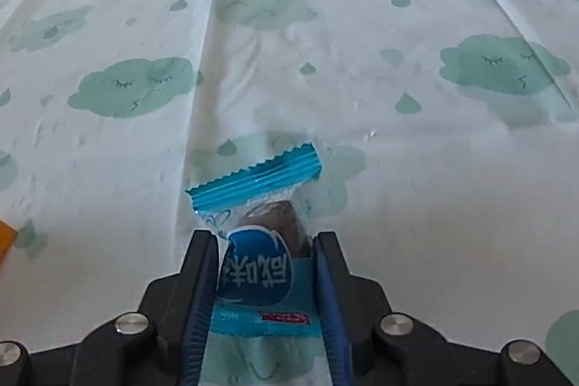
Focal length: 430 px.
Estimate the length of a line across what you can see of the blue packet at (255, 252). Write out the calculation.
True size: about 4.9 cm
Opposite edges: (254, 165), (256, 335)
Size in pixels = sqrt((256 - 254)^2 + (335 - 165)^2) = 170 px
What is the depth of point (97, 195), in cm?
16.5
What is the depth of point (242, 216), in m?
0.12
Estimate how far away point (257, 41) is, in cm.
22.1
